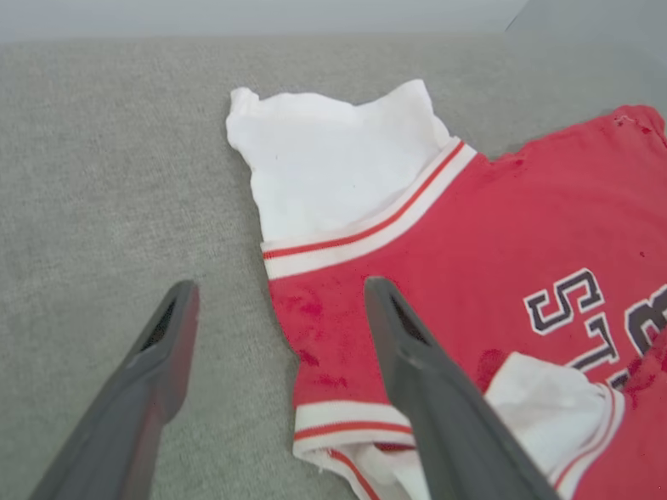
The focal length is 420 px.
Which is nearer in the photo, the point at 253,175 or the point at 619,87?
the point at 253,175

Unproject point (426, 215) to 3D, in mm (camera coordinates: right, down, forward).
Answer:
(60, -24, 284)

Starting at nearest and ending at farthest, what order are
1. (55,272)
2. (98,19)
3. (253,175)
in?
(55,272), (253,175), (98,19)

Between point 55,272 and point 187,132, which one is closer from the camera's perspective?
point 55,272

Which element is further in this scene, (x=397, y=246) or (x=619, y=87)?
(x=619, y=87)

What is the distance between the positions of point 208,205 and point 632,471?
280mm

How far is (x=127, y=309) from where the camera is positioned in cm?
19.6

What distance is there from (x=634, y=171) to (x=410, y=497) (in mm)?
339

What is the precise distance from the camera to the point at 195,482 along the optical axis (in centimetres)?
17.5

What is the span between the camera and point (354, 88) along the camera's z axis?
314 millimetres

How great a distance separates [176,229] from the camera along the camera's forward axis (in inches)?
8.80

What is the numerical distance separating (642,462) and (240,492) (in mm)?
225

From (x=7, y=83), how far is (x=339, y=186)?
22.4cm

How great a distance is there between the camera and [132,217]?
220 mm

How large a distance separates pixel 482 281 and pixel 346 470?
0.144 metres

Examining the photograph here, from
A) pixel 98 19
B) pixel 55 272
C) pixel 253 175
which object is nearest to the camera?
pixel 55 272

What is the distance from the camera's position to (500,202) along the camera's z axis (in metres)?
0.310

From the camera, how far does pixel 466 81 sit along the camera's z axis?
0.374 meters

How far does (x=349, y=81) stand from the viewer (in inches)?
12.22

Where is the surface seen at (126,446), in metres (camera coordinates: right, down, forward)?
(-0.031, 0.030, 0.062)

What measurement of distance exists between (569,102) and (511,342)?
269 mm

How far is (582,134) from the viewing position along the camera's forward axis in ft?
1.260

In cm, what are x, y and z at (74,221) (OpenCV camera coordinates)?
(-13.8, -1.5, 20.9)
